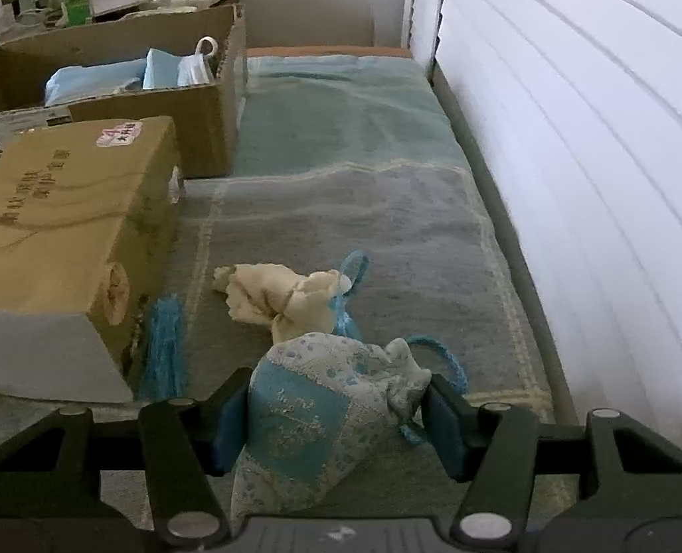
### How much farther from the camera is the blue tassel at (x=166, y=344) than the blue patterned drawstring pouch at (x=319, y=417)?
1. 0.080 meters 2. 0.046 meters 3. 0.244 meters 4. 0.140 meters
1.

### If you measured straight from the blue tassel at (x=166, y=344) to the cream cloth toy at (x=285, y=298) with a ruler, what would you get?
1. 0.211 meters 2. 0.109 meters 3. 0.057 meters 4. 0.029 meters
3.

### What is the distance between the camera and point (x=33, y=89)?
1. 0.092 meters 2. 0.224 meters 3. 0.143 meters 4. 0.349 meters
4.

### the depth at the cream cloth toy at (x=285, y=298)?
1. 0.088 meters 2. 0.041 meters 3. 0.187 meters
3.

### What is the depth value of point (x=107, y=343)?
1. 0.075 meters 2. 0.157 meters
2.

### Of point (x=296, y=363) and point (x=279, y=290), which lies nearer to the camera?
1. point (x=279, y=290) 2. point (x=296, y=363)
2.

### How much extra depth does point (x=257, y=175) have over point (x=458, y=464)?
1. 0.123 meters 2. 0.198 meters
2.

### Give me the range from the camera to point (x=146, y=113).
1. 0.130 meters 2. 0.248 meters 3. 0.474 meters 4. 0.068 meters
2.

